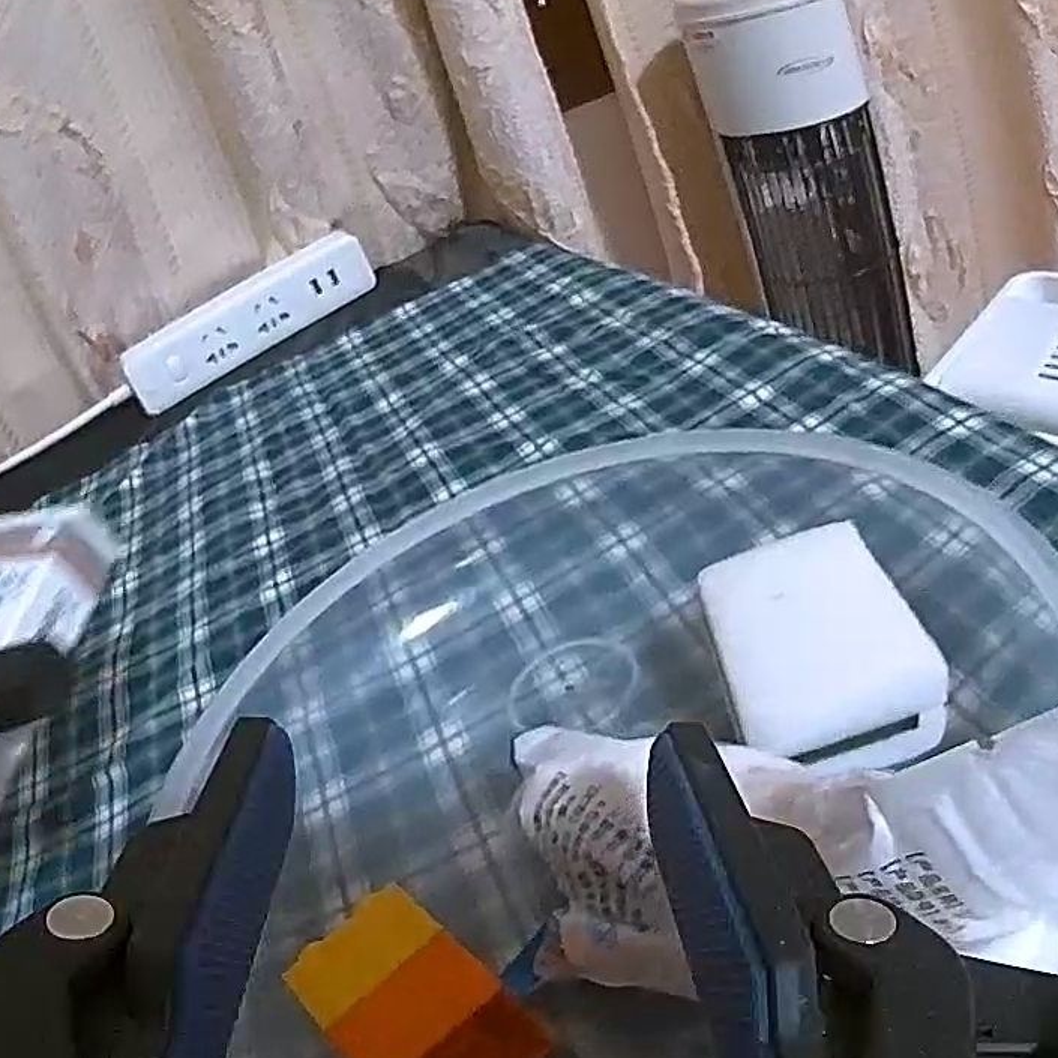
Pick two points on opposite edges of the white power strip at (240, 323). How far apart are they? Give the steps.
Real span ≈ 18.7 cm
Endpoints: (130, 388), (363, 252)
Apparent span = √((363 − 130)² + (388 − 252)²) = 270 px
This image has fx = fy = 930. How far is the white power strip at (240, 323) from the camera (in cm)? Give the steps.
Distance from the camera = focal length × real span ÷ apparent span = 930 × 18.7 ÷ 270 = 64.4 cm
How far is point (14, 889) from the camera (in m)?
0.261
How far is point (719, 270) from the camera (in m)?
0.669
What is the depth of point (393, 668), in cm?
28.4
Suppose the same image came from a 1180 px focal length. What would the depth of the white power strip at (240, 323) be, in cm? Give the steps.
Distance from the camera = focal length × real span ÷ apparent span = 1180 × 18.7 ÷ 270 = 81.7 cm
